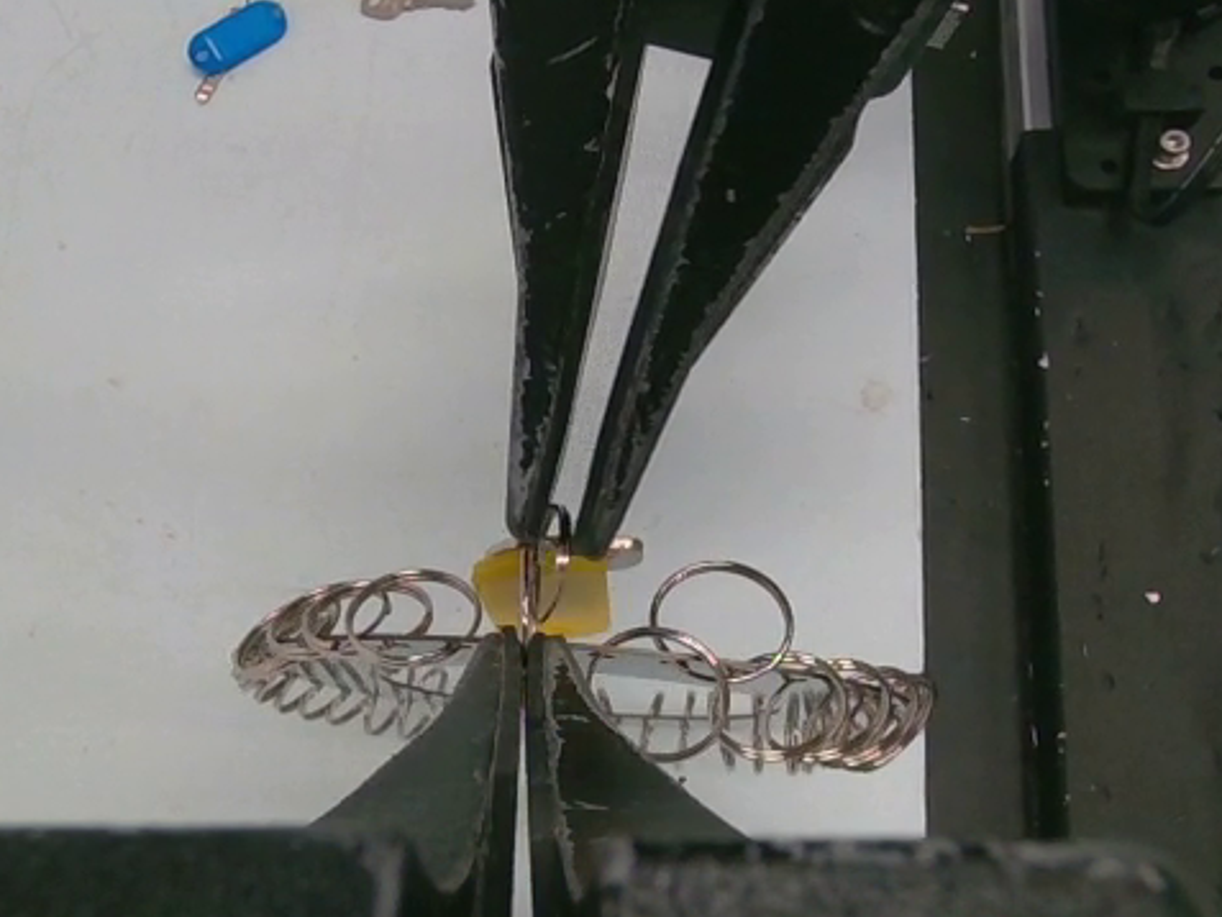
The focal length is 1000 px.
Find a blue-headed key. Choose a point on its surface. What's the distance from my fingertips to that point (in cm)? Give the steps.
Where the fingertips would meet: pixel (521, 657), depth ≈ 14.9 cm
Blue-headed key: pixel (236, 37), depth ≈ 45.7 cm
Forward = object depth - fingertip depth = 45.7 - 14.9 = 30.8 cm
Right of the fingertips ≈ -13.5 cm
Down from the fingertips ≈ -24.8 cm
Distance = sqrt(forward^2 + right^2 + down^2) = sqrt(30.8^2 + (-13.5)^2 + (-24.8)^2) = 41.8 cm
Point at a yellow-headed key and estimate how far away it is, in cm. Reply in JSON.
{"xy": [552, 598], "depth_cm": 17.2}
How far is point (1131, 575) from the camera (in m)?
0.33
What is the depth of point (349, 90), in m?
0.45
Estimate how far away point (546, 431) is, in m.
0.15
